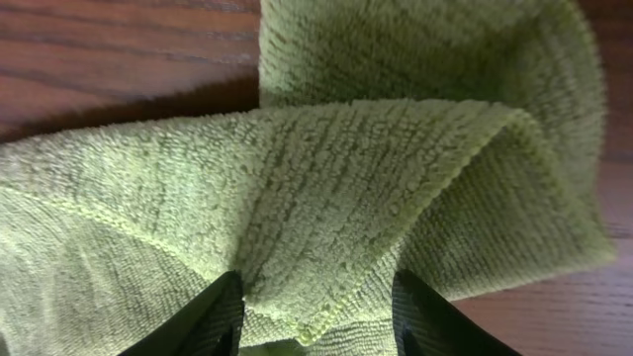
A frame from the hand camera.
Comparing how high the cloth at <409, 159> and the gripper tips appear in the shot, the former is higher.
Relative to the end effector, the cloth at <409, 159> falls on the right.
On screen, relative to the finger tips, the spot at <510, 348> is lower.
